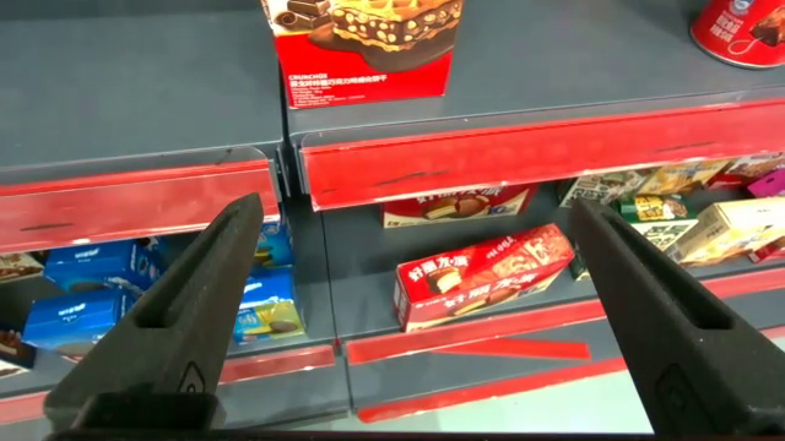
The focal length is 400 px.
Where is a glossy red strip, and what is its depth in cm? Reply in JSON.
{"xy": [366, 172], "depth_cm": 22.5}
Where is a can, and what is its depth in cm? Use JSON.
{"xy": [737, 31], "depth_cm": 24.5}
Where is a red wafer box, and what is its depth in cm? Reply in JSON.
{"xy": [456, 282], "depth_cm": 47.6}
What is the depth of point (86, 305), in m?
0.420
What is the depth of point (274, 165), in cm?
21.7
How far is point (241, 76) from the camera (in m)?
0.249
